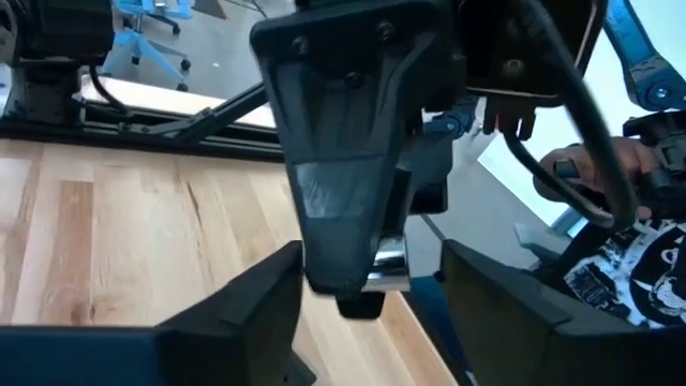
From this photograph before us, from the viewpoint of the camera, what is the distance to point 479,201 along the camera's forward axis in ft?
9.04

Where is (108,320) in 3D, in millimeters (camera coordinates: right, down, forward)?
(-185, 97, 269)

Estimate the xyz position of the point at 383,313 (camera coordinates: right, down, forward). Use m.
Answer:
(0.043, 0.135, 0.397)

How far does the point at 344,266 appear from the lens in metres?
0.09

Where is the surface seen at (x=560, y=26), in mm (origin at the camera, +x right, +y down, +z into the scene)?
(77, -61, 123)

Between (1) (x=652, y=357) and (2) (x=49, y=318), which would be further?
(2) (x=49, y=318)

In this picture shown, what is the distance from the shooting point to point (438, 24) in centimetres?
9.3

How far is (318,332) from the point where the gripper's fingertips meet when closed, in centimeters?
26.1

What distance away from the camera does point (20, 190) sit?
32.1cm

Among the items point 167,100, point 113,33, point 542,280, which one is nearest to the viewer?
point 113,33

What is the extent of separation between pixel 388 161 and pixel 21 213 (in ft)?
1.20

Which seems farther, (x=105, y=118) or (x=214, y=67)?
(x=214, y=67)

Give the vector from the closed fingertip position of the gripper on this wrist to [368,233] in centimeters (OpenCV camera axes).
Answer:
(-0.4, -0.9, -2.0)

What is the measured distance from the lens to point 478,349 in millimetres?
82

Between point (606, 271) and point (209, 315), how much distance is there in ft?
2.58

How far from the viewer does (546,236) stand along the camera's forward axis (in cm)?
102.5

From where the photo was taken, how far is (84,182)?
35.7 cm

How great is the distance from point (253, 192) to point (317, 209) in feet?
1.27

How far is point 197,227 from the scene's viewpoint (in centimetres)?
37.7

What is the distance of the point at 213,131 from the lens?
0.46 m

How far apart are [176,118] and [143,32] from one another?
2.66m

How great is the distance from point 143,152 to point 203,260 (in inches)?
7.05

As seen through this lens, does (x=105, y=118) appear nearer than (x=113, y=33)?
No

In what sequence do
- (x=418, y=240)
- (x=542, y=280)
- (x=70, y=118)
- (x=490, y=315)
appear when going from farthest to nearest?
(x=418, y=240)
(x=542, y=280)
(x=70, y=118)
(x=490, y=315)

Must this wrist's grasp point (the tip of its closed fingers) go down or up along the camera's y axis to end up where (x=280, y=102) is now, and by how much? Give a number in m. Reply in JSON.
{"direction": "up", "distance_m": 0.047}

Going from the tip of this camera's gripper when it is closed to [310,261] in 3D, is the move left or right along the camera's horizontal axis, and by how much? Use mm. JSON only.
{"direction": "left", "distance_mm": 19}

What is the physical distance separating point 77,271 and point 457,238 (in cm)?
208.8
